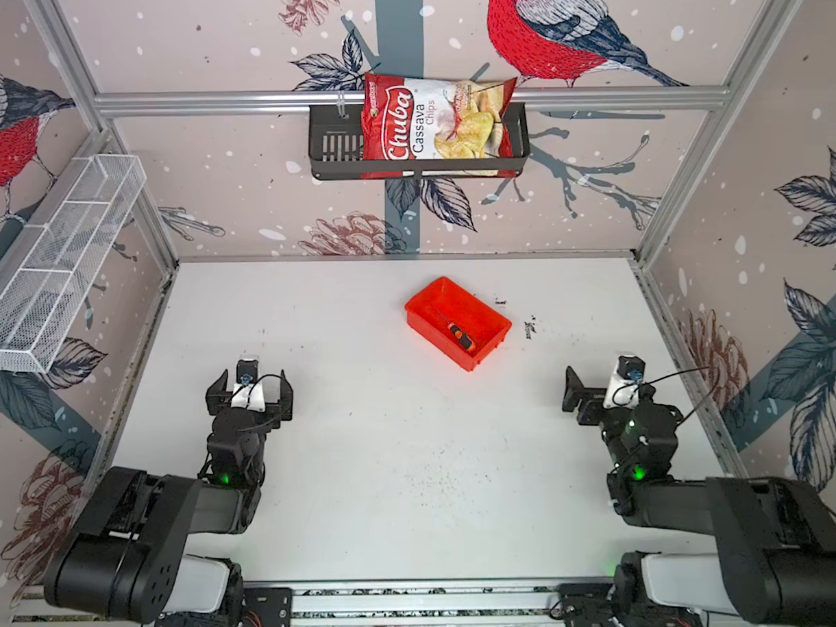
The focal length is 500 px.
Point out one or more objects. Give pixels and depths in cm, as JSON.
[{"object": "white wire mesh shelf", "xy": [24, 332], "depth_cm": 70.7}, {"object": "red cassava chips bag", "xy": [406, 117], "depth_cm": 89.0}]
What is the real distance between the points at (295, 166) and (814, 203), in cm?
92.7
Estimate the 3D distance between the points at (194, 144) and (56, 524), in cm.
74.6
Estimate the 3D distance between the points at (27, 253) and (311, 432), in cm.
55.1
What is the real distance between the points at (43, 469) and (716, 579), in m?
0.96
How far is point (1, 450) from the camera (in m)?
0.74
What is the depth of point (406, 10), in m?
0.87
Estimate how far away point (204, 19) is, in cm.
87.0
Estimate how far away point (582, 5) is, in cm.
85.4
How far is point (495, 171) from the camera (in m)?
0.91
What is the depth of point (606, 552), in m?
0.81
